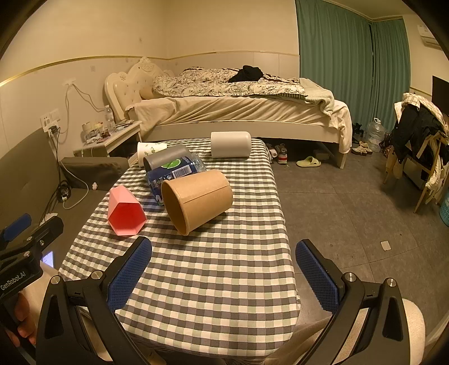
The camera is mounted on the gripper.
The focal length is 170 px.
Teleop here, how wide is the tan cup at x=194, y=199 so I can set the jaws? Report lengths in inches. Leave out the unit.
2.9
